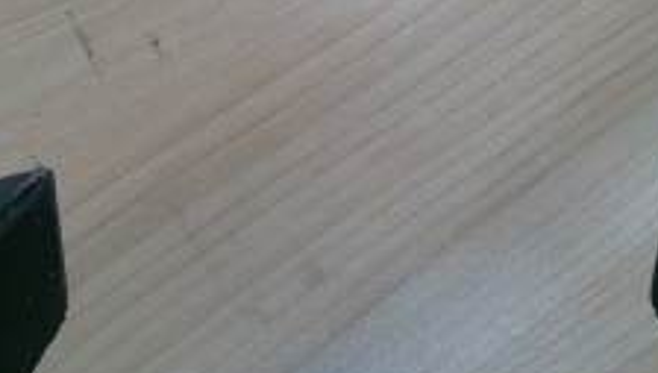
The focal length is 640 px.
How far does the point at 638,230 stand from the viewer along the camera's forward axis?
153mm

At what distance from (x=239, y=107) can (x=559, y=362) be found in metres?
0.109

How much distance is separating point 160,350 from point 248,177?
0.168 feet

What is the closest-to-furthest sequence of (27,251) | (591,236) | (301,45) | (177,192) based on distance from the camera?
(27,251), (591,236), (177,192), (301,45)

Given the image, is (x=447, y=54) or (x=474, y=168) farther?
(x=447, y=54)

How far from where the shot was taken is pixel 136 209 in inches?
6.93

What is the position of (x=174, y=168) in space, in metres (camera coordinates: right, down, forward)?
(-0.045, -0.005, 0.182)

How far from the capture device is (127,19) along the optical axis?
0.217 metres

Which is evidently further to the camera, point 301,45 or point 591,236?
point 301,45

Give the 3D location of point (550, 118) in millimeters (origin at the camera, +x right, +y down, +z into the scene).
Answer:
(58, -18, 172)

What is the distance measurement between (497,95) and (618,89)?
31 millimetres

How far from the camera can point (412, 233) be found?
161mm

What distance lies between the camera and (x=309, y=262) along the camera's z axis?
0.527 ft

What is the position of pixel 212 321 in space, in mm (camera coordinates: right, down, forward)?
(-29, 33, 156)

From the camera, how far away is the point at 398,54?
7.52 inches

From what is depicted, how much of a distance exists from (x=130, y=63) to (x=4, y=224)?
5.46 inches

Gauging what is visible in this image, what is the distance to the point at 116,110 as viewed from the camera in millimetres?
196

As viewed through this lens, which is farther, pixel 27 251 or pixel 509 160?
pixel 509 160

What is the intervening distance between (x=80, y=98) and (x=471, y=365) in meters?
0.143

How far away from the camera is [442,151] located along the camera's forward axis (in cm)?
17.2

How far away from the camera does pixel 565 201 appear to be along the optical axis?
15.9 cm

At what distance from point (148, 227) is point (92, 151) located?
1.39 inches

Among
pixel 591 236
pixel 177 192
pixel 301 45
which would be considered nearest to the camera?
pixel 591 236
